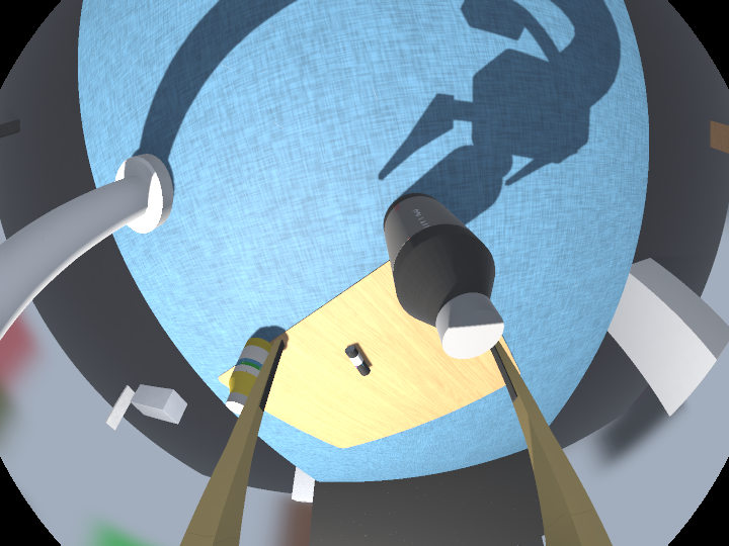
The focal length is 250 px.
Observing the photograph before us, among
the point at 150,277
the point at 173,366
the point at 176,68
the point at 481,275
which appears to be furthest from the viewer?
the point at 173,366

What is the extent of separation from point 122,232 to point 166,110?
179 mm

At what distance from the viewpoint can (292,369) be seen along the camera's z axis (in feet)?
1.108

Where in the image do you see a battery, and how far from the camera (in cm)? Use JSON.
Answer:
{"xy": [357, 360], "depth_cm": 30.6}

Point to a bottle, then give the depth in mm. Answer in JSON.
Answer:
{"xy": [442, 274], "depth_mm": 119}

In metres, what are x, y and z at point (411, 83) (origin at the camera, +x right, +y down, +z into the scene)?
(0.040, -0.160, 0.170)

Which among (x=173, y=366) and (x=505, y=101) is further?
(x=173, y=366)

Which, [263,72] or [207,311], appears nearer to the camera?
[263,72]

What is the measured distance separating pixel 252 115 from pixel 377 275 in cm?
19.9

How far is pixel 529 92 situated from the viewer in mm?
163

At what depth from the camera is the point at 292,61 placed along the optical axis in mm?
158

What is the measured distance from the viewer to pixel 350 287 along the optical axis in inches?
10.54

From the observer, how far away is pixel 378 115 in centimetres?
18.6

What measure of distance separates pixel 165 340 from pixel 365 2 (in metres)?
1.790

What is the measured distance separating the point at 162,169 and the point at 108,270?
60.50 inches

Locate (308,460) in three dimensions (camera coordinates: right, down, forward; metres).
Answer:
(-0.154, 0.515, 0.553)

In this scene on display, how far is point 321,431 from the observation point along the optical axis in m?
0.440

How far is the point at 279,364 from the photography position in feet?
1.092

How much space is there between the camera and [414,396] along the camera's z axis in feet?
1.223
